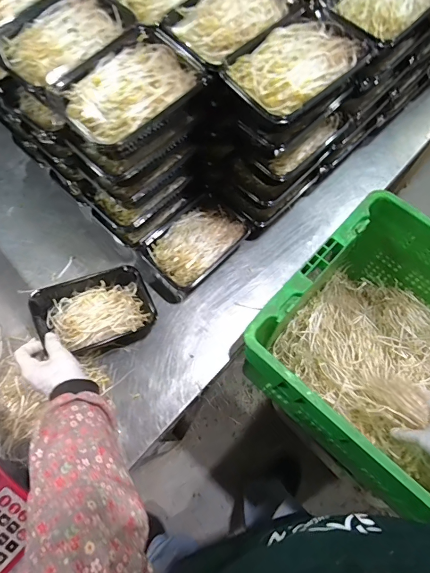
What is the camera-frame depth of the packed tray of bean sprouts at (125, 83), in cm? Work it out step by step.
Opposite edges: (84, 137), (180, 47)
Actual size across the line of sight ≈ 17.4 cm
Size in pixels = √((180 − 84)² + (137 − 47)²) = 132 px
Focal length ≈ 380 px
Depth = focal length × actual size / size in pixels = 380 × 17.4 / 132 = 50.1 cm
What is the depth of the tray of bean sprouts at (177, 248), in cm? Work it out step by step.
Opposite edges: (148, 285), (230, 208)
Actual size across the line of sight ≈ 20.9 cm
Size in pixels = √((230 − 148)² + (285 − 208)²) = 112 px
Depth = focal length × actual size / size in pixels = 380 × 20.9 / 112 = 70.9 cm
